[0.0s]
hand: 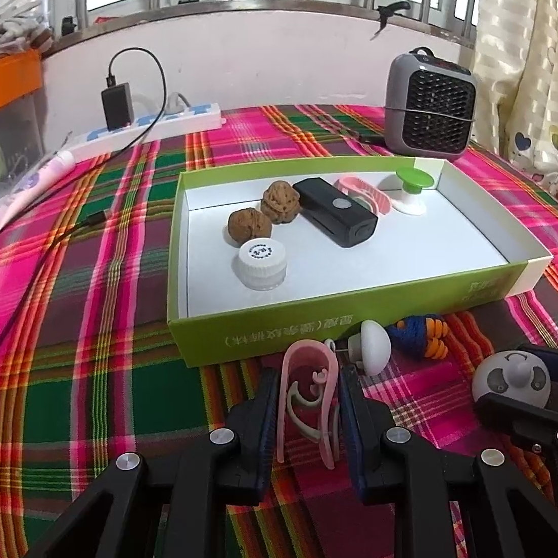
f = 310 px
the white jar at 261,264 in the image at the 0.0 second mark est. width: 3.0 cm.
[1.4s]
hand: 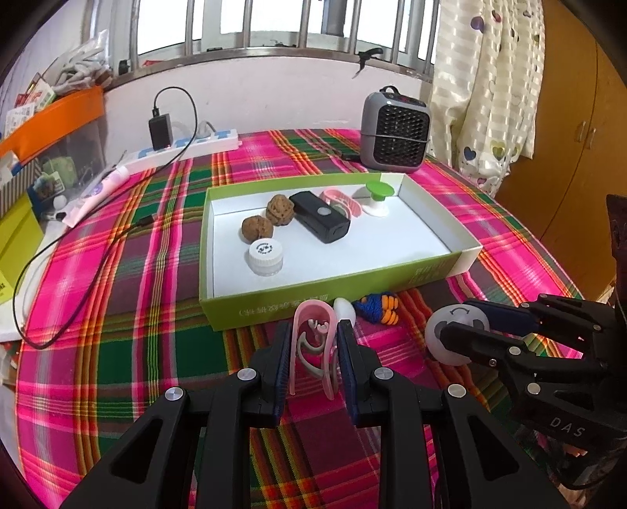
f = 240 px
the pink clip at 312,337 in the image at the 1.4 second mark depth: 12.6 cm.
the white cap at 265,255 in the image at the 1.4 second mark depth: 17.9 cm.
